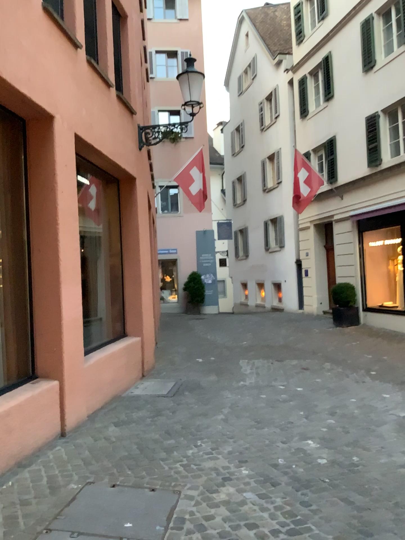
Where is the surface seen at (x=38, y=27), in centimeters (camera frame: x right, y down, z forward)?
(-154, -223, 427)

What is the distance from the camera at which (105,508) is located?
2955mm

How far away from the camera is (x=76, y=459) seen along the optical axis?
12.3 ft

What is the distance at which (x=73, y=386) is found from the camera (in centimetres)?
464

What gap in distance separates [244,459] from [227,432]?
0.66m

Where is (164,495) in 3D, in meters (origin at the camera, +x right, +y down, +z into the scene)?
(-0.26, 1.62, 3.16)

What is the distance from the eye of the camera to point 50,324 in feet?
14.7

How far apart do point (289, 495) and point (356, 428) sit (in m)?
1.75

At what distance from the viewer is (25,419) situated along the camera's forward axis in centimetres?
370

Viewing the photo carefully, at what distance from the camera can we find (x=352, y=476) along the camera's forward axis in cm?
355

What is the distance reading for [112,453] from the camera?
3.90 m

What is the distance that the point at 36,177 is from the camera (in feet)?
14.9

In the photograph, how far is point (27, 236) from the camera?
15.2ft

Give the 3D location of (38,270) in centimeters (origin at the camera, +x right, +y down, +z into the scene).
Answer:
(-163, 6, 452)
